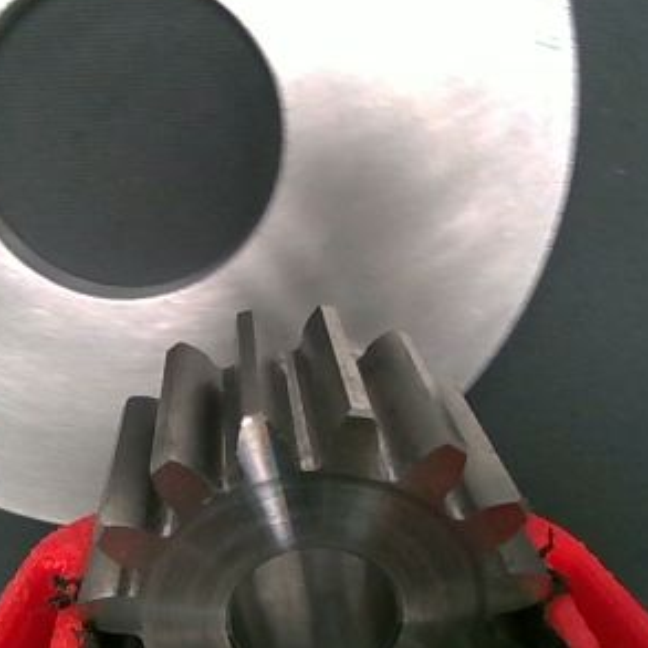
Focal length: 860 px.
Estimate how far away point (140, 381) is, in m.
0.139
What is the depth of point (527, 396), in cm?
14.4
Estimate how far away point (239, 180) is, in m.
0.133
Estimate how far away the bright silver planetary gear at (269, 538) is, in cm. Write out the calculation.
Physical size ≈ 4.0 cm
Edges: (103, 497), (532, 605)
Size in the image = √((532 - 103)² + (605 - 497)²) = 442 px
Distance = focal length · physical size / size in the image = 860 · 4.0 / 442 = 7.8 cm
